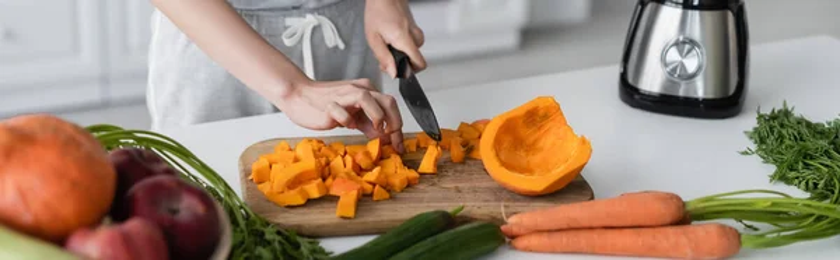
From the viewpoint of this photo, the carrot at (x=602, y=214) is 1.80 meters away.
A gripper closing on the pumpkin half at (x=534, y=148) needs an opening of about 0.12 meters.
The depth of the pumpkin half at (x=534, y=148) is 1.96 meters.
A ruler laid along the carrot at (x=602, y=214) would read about 0.19 meters.
